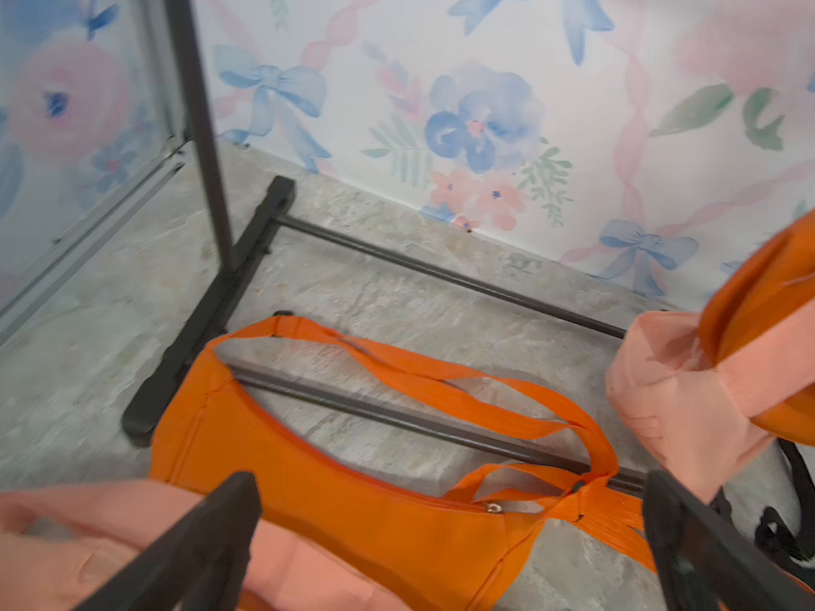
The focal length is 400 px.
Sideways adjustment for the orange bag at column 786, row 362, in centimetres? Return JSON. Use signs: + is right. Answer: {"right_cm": 22.5}
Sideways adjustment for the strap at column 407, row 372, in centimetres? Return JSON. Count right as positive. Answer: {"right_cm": -4.8}
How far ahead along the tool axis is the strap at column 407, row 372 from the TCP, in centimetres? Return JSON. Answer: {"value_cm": 26.5}
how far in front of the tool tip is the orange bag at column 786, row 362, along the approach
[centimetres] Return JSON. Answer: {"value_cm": 14.9}
